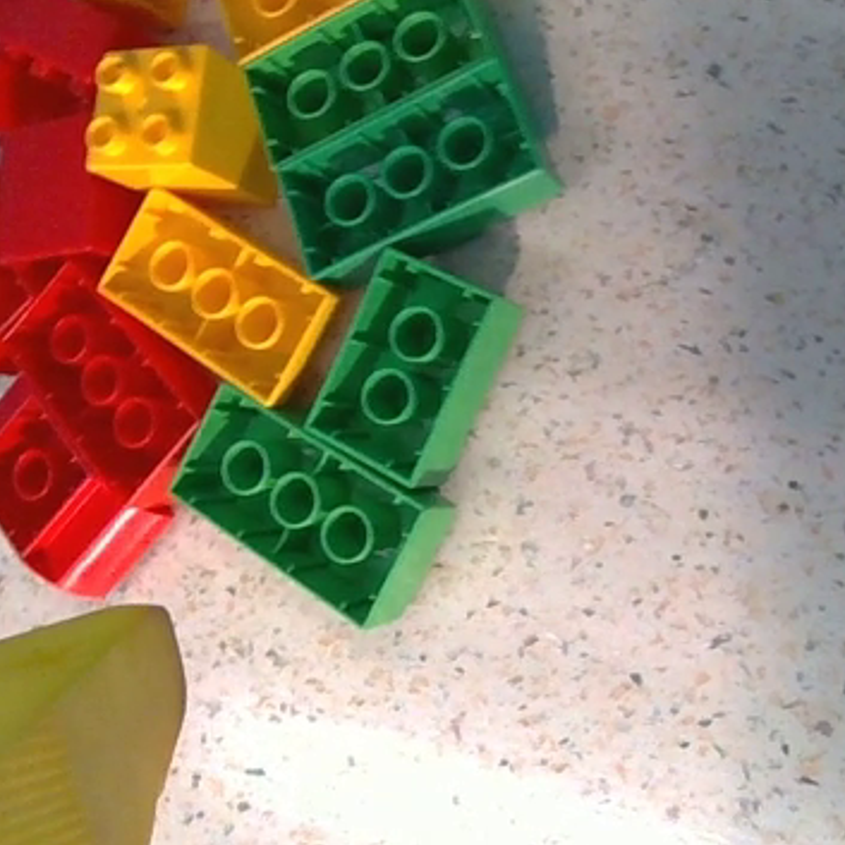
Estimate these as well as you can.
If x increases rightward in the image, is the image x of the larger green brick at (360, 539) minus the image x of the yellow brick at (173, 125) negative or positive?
positive
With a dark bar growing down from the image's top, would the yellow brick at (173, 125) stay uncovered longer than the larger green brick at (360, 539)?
no
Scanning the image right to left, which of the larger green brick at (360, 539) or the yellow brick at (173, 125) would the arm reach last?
the yellow brick
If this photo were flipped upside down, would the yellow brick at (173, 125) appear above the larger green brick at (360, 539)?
no
